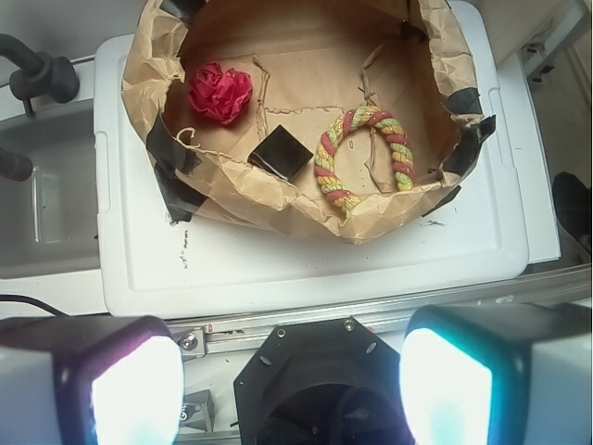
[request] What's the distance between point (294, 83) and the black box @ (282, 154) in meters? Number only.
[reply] 0.073
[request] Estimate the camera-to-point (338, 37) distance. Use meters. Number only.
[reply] 0.266
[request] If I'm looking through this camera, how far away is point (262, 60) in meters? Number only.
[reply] 0.269
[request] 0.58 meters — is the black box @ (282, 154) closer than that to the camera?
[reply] Yes.
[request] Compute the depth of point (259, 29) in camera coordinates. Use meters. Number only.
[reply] 0.261
